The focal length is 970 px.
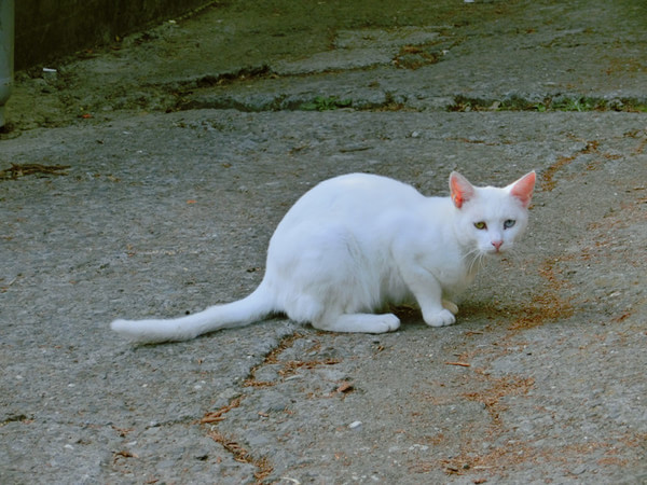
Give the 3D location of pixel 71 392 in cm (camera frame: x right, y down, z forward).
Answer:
(-81, 49, 313)

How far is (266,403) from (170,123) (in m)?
3.58

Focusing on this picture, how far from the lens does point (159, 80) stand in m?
7.09

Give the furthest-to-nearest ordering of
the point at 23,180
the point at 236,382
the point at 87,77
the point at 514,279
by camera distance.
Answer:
the point at 87,77
the point at 23,180
the point at 514,279
the point at 236,382

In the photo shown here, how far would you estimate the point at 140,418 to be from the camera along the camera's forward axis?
9.72 ft

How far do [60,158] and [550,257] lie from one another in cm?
294

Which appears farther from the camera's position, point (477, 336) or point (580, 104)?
point (580, 104)

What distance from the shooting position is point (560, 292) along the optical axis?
12.8ft

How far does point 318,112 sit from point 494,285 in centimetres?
262

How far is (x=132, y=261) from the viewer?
4.30 meters

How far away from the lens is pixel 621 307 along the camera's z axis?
11.7ft

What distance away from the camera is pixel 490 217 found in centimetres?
348

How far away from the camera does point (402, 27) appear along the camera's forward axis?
27.3 feet

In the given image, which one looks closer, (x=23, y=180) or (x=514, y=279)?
(x=514, y=279)

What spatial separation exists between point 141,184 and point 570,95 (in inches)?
113

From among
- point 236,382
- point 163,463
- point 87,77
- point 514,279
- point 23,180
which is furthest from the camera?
point 87,77

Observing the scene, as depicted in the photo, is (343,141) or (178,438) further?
(343,141)

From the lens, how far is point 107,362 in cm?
335

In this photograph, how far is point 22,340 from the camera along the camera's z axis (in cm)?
352

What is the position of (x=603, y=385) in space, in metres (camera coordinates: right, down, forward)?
(0.84, 0.43, 2.89)

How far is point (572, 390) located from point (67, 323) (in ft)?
6.17

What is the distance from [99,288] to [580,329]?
1.94 metres

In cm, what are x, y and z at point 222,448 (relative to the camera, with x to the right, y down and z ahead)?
(-29, 59, 278)
